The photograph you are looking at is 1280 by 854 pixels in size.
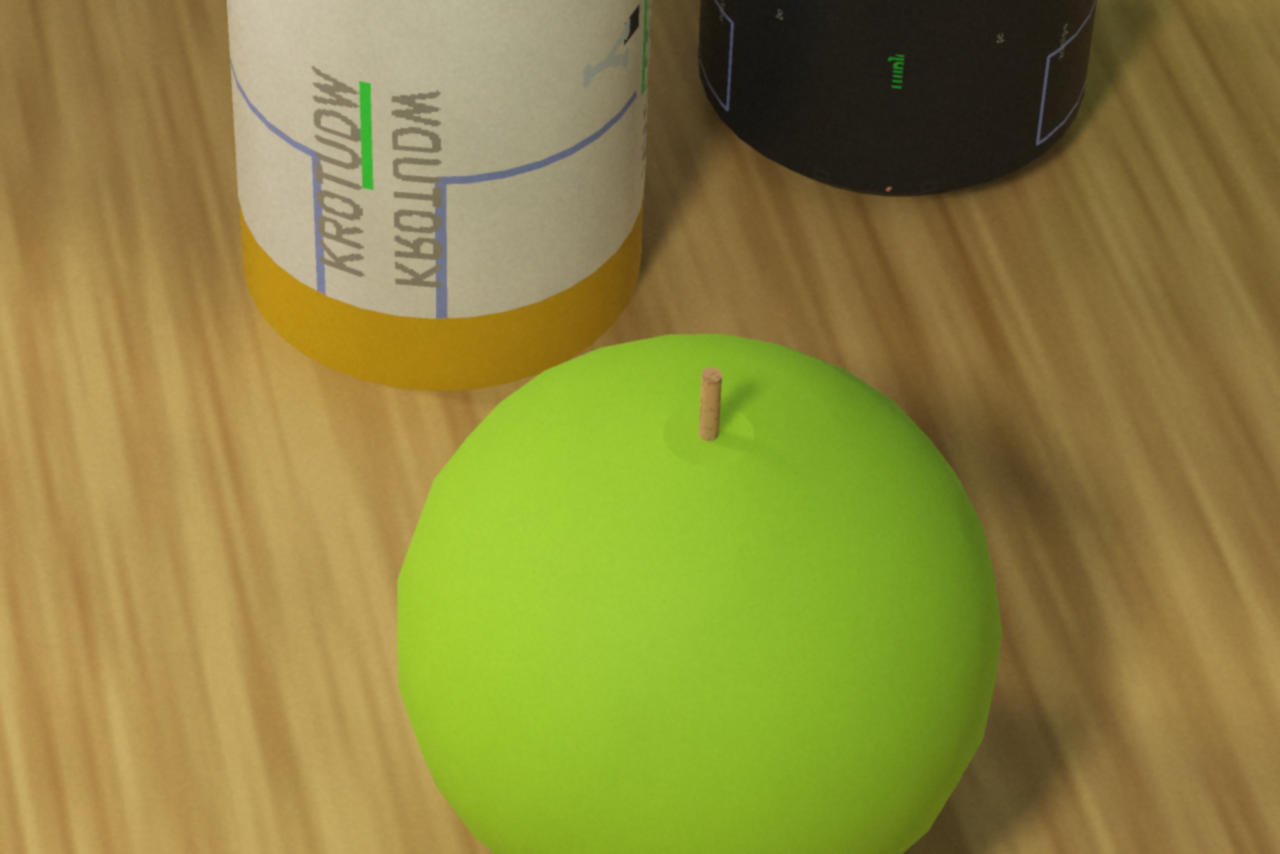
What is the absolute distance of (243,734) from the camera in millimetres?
546

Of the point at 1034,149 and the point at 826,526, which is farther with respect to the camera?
the point at 1034,149

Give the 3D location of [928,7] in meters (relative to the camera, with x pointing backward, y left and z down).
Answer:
(-0.594, -0.043, -0.063)

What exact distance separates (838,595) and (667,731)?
26mm

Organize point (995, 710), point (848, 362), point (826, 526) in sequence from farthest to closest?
1. point (848, 362)
2. point (995, 710)
3. point (826, 526)

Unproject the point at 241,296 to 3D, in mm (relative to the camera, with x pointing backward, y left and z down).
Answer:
(-608, 61, -20)

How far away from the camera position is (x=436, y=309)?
583mm

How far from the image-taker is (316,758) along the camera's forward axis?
1.783 ft

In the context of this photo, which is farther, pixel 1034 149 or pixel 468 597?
pixel 1034 149

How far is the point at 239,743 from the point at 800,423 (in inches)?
3.99

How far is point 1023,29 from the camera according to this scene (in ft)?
1.978

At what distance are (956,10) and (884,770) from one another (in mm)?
151

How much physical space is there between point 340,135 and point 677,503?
0.107 metres

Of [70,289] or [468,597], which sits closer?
[468,597]

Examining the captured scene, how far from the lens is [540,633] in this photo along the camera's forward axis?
48.0 centimetres

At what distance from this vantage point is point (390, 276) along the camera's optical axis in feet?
1.899

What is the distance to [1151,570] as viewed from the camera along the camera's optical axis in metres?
0.573

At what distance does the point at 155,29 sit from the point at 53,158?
35 mm

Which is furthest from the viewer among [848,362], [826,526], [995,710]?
[848,362]

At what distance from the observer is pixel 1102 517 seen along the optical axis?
580mm

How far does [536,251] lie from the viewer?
58.0cm

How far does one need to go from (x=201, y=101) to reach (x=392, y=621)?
11.7 cm

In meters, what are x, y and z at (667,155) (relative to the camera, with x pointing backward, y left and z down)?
(-0.634, -0.004, -0.043)
